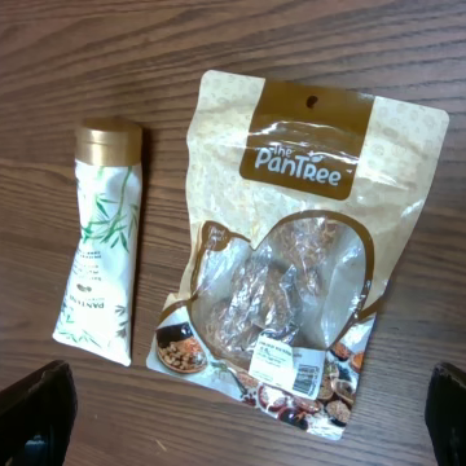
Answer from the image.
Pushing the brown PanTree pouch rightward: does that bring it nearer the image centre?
no

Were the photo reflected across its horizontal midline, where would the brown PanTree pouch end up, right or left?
right

